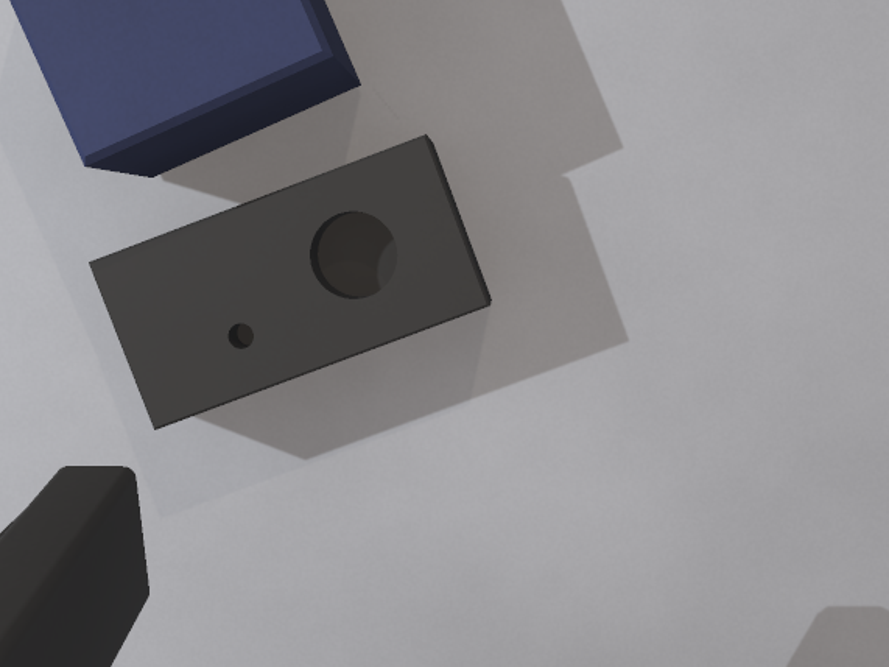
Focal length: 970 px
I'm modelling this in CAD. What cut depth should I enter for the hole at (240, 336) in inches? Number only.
0.2
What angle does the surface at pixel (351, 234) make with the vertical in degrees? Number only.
90
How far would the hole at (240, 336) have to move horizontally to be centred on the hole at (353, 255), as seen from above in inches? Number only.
1.0
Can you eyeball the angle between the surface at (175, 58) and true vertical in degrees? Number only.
90
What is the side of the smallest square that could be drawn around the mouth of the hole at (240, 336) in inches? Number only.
0.2
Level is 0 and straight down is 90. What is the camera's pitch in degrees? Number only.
83
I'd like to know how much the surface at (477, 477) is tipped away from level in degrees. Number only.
0
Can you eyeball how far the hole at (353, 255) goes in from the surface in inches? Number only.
0.3
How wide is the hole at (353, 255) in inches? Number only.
0.6
